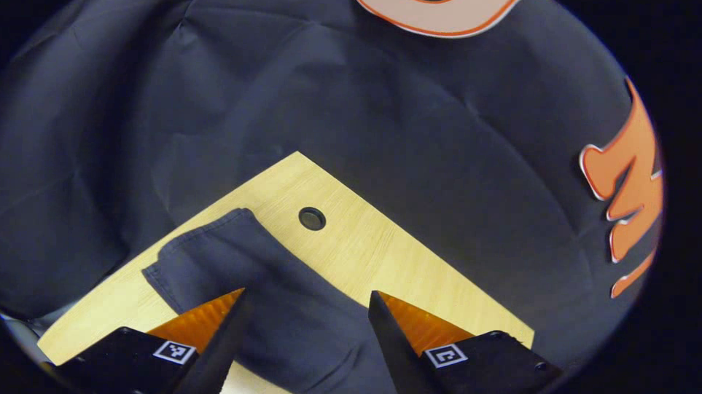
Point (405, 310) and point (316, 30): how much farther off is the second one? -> It's 19.3 centimeters farther away.
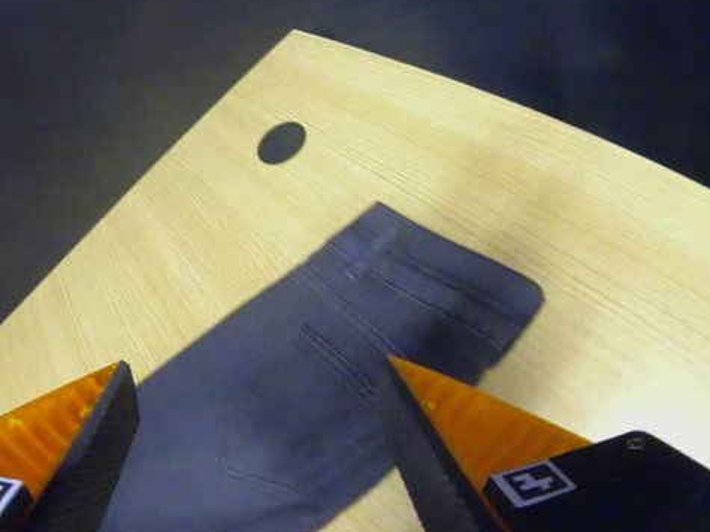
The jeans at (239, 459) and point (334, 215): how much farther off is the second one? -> It's 6.7 centimeters farther away.
